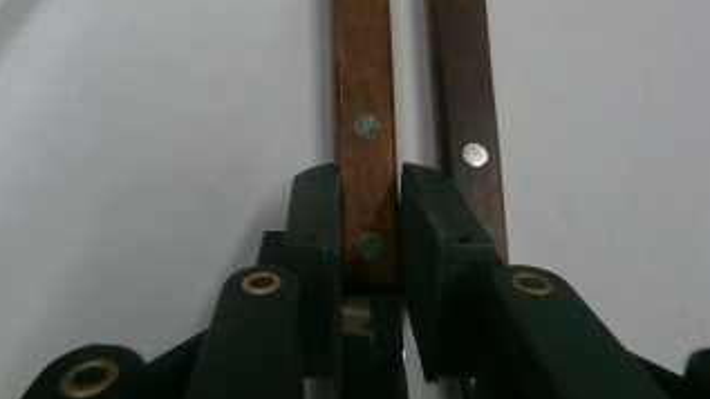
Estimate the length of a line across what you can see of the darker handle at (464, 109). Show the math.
True size ≈ 1.5 cm
Edges: (436, 112), (496, 107)
Apparent size = √((496 − 436)² + (112 − 107)²) = 60 px
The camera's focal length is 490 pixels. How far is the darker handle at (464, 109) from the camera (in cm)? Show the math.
Distance from the camera = focal length × true size / apparent size = 490 × 1.5 / 60 = 12.2 cm
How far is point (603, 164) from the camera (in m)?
0.125
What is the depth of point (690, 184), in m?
0.124
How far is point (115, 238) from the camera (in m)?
0.109
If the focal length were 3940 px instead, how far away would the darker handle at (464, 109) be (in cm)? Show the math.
Distance from the camera = focal length × true size / apparent size = 3940 × 1.5 / 60 = 98.5 cm
